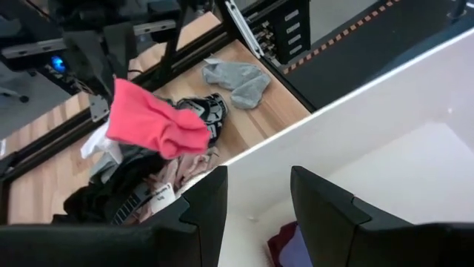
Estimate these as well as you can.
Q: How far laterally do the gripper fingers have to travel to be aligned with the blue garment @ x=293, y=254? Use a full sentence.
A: The off-center distance of the blue garment @ x=293, y=254 from the gripper centerline is 5.6 centimeters right.
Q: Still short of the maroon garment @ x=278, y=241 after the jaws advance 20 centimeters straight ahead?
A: no
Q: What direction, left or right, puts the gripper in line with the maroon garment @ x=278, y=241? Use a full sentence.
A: Measured against the claw, the maroon garment @ x=278, y=241 lies right.
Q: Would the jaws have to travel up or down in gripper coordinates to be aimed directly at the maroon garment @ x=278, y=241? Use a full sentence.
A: In the tool frame, the vertical direction toward the maroon garment @ x=278, y=241 is down.
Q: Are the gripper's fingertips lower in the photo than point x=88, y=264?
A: No.
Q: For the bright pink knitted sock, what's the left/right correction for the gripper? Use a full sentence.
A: Laterally, the bright pink knitted sock lies away from the gripper tips by 8.4 centimeters left.
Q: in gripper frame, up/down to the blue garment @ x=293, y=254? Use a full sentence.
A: Relative to where the jaws point in the wrist view, the blue garment @ x=293, y=254 is 18.2 centimeters down.
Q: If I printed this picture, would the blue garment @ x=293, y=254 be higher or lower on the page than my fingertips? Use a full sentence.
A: The blue garment @ x=293, y=254 is lower in the picture.
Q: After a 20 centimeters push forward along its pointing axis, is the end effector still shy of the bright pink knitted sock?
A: no
